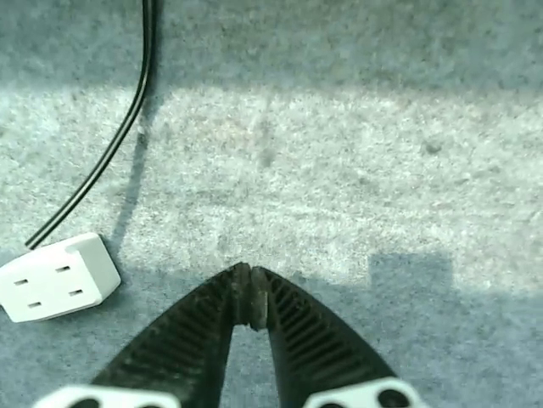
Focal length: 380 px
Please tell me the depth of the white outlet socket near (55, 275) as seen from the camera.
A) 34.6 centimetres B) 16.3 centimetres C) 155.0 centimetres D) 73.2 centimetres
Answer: B) 16.3 centimetres
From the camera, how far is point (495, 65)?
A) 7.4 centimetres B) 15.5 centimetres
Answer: B) 15.5 centimetres
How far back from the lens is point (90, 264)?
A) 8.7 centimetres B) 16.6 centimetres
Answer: B) 16.6 centimetres
